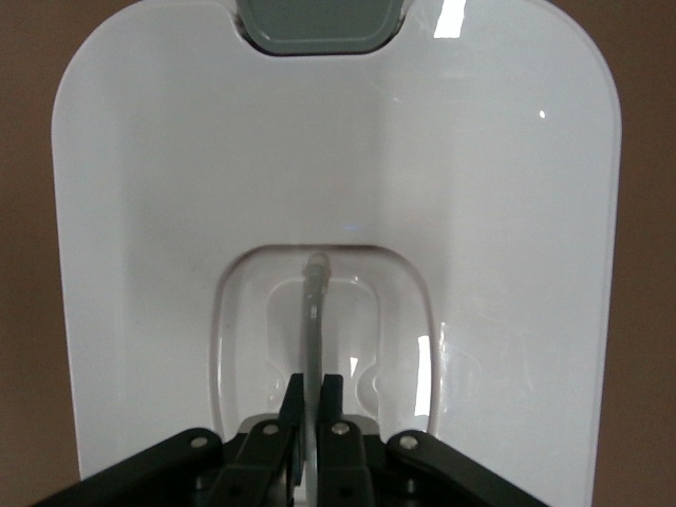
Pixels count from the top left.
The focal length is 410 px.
Seen from the camera, the point at column 525, row 275 lies at a depth of 7 inches.
The point at column 455, row 299 lies at roughly 7 inches from the camera.
The point at column 239, row 18 sits 6 inches from the camera.
The point at column 109, row 177 is at a depth of 7 inches.
